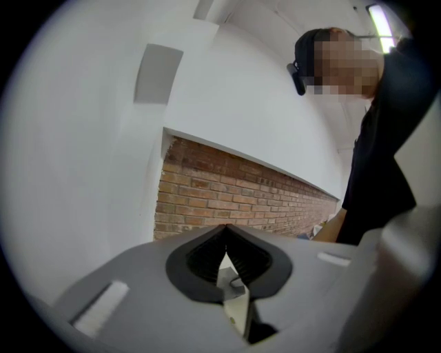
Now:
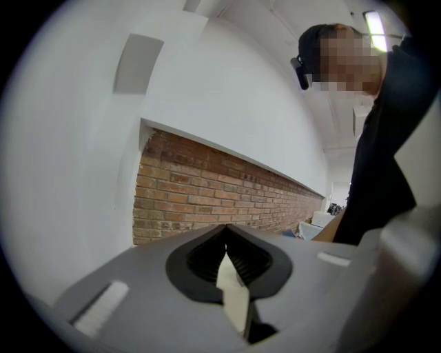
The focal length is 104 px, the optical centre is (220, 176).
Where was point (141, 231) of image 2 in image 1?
[162, 234]
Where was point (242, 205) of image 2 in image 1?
[259, 209]
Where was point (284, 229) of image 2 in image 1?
[299, 233]
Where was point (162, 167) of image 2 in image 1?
[184, 173]
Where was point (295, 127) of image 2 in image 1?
[309, 129]
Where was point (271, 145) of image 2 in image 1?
[287, 149]
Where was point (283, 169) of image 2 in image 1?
[299, 173]
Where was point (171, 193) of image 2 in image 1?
[192, 198]
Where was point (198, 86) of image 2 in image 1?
[216, 94]
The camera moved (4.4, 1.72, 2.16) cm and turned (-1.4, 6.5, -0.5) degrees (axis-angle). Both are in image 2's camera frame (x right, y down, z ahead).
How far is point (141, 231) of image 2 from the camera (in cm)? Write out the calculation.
Match in image 1: (162, 234)
Lens distortion: too large to triangulate
Depth ≈ 46.9 cm
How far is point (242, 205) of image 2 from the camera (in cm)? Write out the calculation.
Match in image 1: (259, 209)
Lens distortion: small
With the camera's turn undone = (259, 209) rotated by (1.4, -6.5, 0.5) degrees = (246, 205)
Parallax in x = 246 − 242 = 4 px, too small to triangulate
Depth ≈ 83.3 cm
